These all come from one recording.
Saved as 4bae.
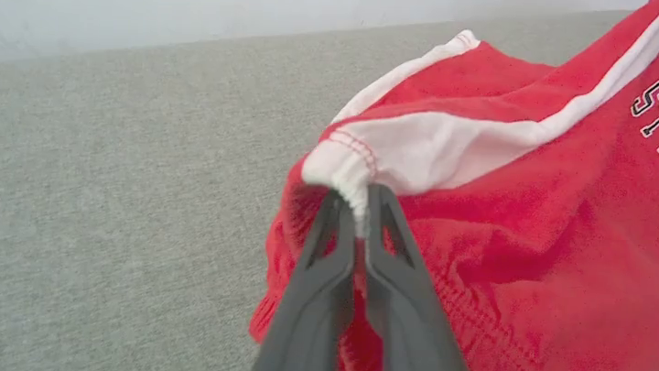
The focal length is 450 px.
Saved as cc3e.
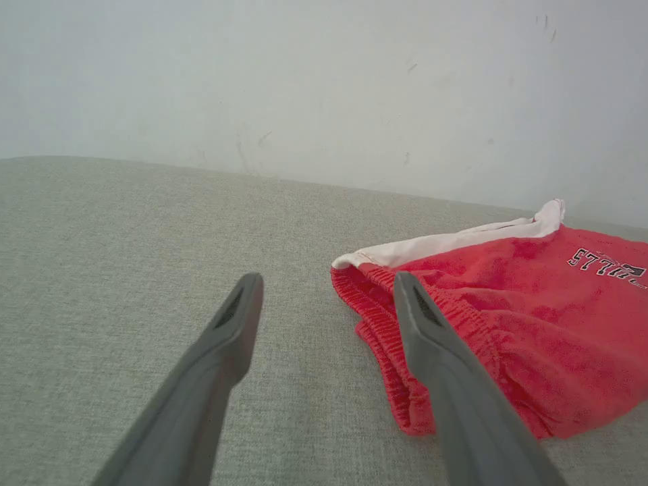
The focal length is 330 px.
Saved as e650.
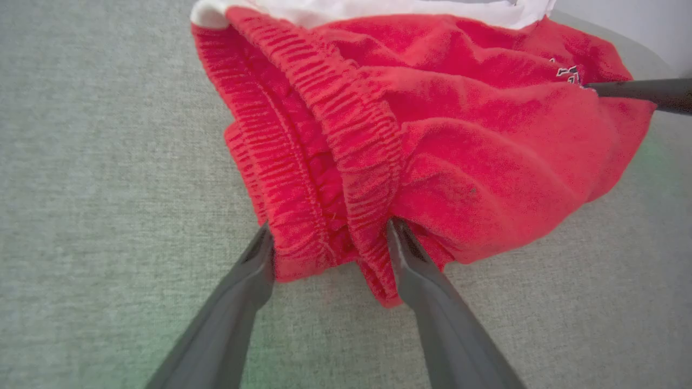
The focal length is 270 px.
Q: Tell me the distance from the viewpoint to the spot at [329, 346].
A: 10.6 cm
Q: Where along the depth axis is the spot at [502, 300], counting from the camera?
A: 13.7 cm
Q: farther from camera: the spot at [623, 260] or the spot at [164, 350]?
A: the spot at [623, 260]
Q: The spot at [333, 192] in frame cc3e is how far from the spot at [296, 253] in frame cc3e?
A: 14.3 cm
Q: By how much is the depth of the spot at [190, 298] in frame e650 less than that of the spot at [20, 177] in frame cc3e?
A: 24.7 cm
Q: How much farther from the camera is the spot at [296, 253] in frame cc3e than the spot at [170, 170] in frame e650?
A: 16.2 cm
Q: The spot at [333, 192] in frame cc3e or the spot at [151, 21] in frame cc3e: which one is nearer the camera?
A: the spot at [333, 192] in frame cc3e
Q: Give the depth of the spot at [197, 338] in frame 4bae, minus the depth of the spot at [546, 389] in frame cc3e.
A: 3.6 cm
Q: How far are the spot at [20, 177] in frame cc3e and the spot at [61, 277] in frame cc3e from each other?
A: 19.4 cm
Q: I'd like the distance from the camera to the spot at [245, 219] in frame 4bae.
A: 22.9 cm
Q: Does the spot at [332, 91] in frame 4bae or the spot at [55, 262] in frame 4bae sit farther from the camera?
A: the spot at [332, 91] in frame 4bae
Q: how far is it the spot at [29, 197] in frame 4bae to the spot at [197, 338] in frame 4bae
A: 11.9 cm
